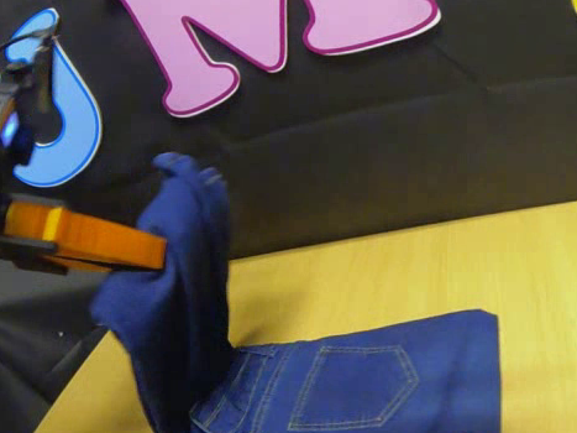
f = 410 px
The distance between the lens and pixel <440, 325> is 0.369 m.
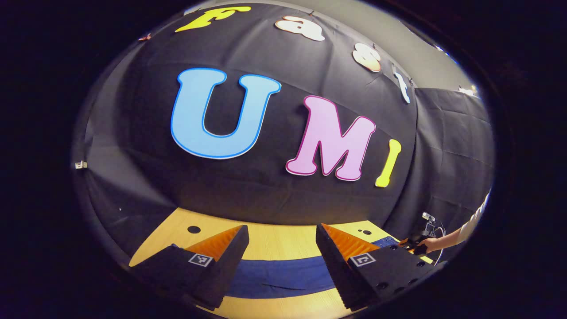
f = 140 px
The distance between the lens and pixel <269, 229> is 0.536 m.
